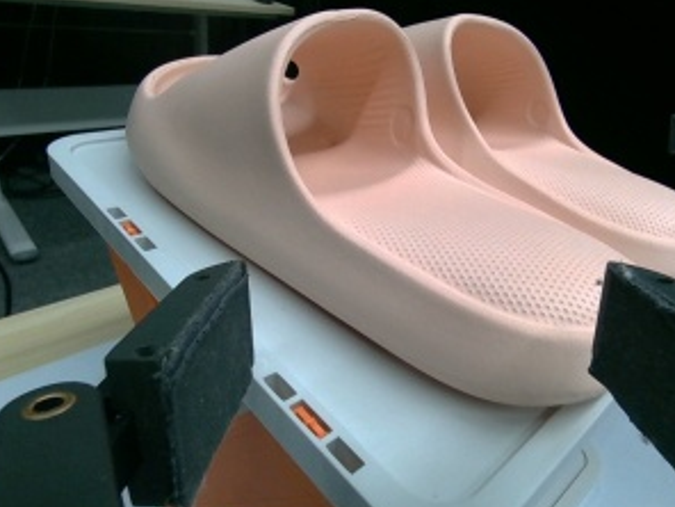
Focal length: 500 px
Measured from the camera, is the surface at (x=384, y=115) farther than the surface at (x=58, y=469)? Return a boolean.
True
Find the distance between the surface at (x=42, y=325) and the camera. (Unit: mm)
About 414mm
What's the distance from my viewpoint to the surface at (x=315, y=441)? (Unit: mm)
About 119mm
